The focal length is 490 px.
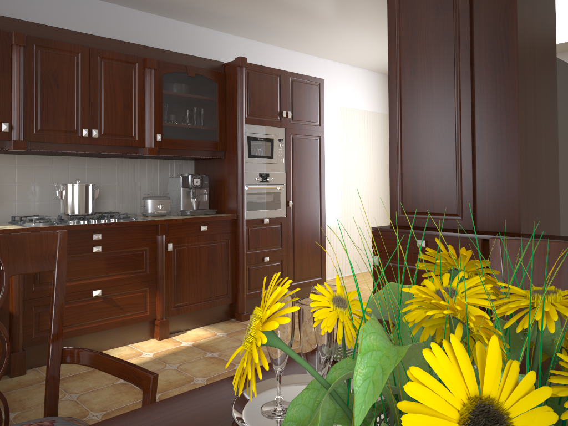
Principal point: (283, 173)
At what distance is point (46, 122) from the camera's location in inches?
117

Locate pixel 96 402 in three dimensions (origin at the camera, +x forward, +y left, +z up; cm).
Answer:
(235, 90, -110)

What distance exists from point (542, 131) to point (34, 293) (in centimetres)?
294

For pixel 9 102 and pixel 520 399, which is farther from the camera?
pixel 9 102

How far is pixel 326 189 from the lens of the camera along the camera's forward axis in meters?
5.45

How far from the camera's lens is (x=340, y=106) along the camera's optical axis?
5.64 m

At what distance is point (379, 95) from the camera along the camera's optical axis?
20.3ft

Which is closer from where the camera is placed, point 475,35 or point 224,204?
point 475,35

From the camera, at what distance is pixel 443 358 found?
0.75 feet

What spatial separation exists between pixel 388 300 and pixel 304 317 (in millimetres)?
146

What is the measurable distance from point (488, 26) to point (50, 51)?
2523 millimetres

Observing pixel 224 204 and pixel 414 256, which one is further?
pixel 224 204

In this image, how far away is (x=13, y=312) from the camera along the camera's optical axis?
8.86ft

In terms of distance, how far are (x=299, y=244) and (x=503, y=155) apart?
87.7 inches

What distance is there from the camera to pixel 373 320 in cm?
31

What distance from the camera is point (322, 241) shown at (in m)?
4.51

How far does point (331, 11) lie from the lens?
399 cm

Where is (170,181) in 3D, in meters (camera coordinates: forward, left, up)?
(3.86, 0.90, -0.06)

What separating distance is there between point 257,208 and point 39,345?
1811 mm

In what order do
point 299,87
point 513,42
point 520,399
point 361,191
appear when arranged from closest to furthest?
point 520,399 → point 513,42 → point 299,87 → point 361,191

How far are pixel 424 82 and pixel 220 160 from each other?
6.07ft

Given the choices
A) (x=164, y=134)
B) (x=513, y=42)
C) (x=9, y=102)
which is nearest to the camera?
(x=513, y=42)

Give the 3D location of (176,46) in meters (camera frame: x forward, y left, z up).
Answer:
(4.15, 0.91, 1.08)
